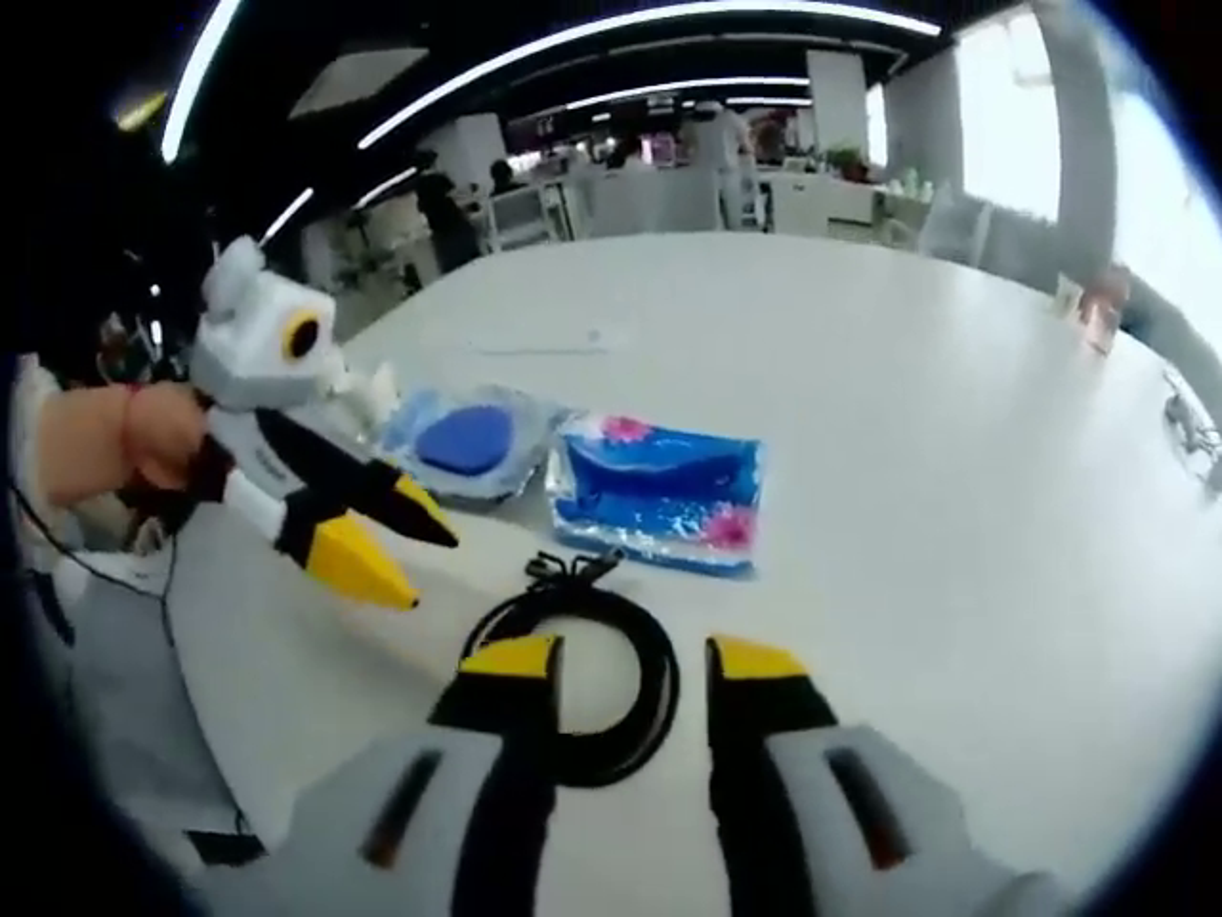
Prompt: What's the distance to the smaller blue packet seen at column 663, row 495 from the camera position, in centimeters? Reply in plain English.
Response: The smaller blue packet seen at column 663, row 495 lies at roughly 25.0 cm from the camera.

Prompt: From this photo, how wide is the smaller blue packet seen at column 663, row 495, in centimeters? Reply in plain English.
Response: The smaller blue packet seen at column 663, row 495 is approximately 13.4 cm in width.

